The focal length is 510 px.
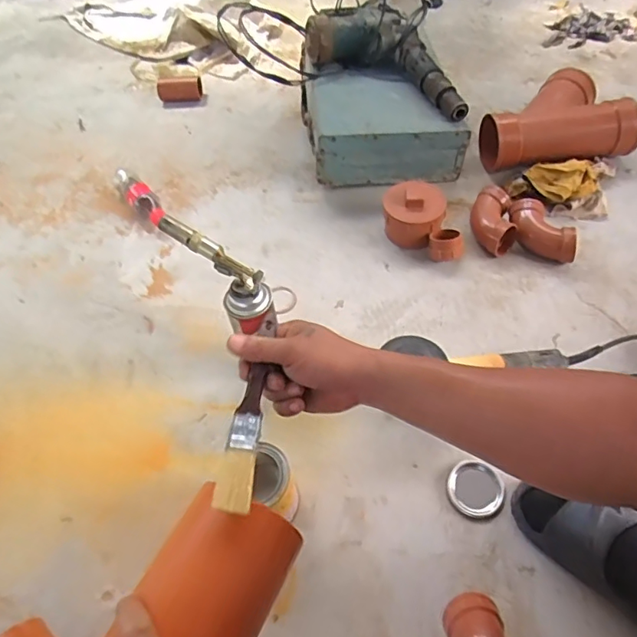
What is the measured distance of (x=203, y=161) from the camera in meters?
1.118

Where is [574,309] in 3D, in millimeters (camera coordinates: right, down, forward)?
(411, -16, 806)

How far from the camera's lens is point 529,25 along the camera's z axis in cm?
128.4

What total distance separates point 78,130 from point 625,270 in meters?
1.191

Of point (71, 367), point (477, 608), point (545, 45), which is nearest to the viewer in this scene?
point (477, 608)

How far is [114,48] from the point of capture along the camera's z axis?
4.707 feet

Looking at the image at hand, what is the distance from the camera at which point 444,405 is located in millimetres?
437

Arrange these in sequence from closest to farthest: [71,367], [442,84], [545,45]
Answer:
1. [71,367]
2. [442,84]
3. [545,45]

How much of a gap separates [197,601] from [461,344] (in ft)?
1.743

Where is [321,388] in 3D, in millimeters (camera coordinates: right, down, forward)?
(3, 61, 461)

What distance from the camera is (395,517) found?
66.4cm

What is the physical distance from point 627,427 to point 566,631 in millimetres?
348

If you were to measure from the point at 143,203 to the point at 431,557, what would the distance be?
0.791m

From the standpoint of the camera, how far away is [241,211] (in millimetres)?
1008

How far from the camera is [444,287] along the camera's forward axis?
0.863m

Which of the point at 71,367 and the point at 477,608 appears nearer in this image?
the point at 477,608

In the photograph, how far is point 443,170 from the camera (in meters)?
0.993

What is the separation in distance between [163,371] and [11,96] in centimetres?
98.2

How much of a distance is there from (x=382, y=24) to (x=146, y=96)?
62.9cm

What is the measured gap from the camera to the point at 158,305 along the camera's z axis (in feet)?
2.956

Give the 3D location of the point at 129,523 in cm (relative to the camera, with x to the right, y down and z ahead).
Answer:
(-24.3, 26.3, 69.1)

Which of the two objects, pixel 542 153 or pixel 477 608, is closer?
pixel 477 608

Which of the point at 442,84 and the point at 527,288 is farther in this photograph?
the point at 442,84
